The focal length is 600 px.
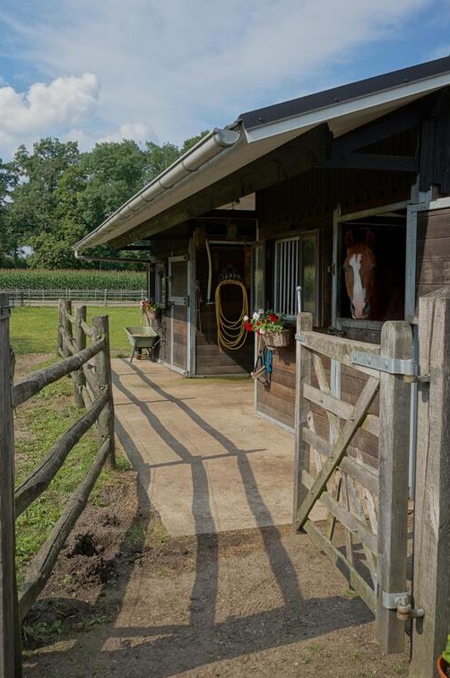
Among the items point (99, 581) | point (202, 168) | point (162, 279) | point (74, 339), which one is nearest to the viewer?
point (99, 581)

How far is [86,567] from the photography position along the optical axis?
2.99 meters

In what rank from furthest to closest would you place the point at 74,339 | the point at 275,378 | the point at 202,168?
the point at 74,339 → the point at 275,378 → the point at 202,168

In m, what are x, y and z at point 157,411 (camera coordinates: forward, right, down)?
(6.89, -0.77, 0.82)

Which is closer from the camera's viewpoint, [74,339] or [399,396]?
[399,396]

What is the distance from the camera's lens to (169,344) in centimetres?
1070

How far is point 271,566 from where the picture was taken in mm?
3106

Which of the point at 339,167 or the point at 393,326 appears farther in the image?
the point at 339,167

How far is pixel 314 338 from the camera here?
3.10 metres

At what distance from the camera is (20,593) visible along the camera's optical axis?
2.28m

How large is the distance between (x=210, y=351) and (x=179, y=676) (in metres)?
7.40

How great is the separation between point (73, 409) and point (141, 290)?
103ft

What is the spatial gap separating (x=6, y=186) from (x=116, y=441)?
61248 millimetres

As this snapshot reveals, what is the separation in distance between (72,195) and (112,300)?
70.4 ft

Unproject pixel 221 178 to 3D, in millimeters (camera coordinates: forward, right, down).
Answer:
(4897, -26, -1307)

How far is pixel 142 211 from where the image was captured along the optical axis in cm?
584

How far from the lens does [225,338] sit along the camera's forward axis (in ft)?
30.5

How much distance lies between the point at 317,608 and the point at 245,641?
43cm

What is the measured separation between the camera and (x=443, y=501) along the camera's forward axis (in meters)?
1.99

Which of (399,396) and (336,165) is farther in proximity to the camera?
(336,165)

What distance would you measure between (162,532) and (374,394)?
176 cm

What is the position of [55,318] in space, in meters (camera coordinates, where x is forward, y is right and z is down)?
(23.00, -6.50, -0.77)

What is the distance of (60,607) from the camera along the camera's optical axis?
263 centimetres
